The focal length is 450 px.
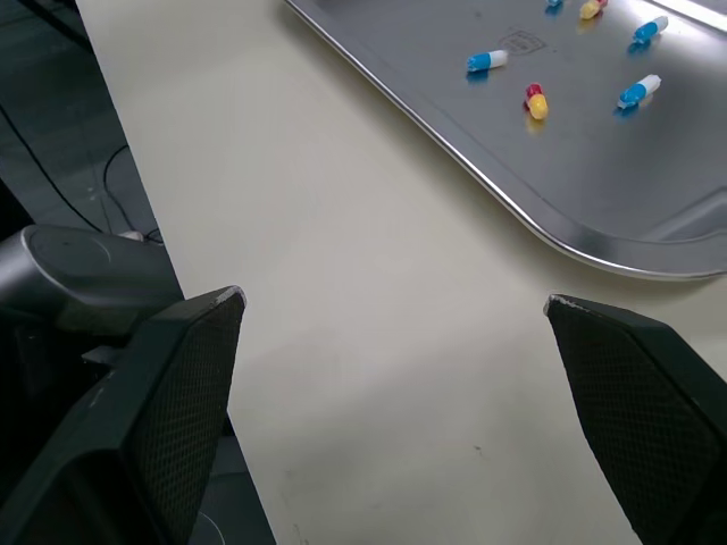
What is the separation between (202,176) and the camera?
202 mm

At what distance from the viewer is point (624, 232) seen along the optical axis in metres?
0.160

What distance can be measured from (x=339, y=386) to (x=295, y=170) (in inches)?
4.06

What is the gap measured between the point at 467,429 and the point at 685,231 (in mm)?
107

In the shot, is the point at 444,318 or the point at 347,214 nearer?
the point at 444,318

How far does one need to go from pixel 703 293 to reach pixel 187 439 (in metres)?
0.157

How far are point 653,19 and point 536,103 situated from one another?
97 mm

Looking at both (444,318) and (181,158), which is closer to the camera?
(444,318)

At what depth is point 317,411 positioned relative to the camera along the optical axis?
0.442 feet

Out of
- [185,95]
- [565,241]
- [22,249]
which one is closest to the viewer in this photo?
[565,241]

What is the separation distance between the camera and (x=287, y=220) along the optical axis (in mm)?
181

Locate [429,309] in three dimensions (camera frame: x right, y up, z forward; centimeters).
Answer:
(2.2, -1.2, 15.1)

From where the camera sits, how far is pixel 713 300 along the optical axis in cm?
13.9

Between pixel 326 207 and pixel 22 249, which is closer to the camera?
pixel 326 207

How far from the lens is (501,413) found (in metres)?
0.125

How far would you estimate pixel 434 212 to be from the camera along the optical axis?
0.575ft

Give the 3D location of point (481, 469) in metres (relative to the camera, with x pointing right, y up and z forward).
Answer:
(0.032, -0.052, 0.119)

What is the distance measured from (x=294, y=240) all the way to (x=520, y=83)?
142mm

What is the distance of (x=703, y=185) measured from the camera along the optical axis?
0.564ft

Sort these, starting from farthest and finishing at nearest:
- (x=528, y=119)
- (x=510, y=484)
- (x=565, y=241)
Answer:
(x=528, y=119) > (x=565, y=241) > (x=510, y=484)

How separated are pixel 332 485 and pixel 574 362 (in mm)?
73

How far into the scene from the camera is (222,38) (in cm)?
27.1

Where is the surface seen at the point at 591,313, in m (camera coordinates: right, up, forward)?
(0.044, -0.007, 0.085)
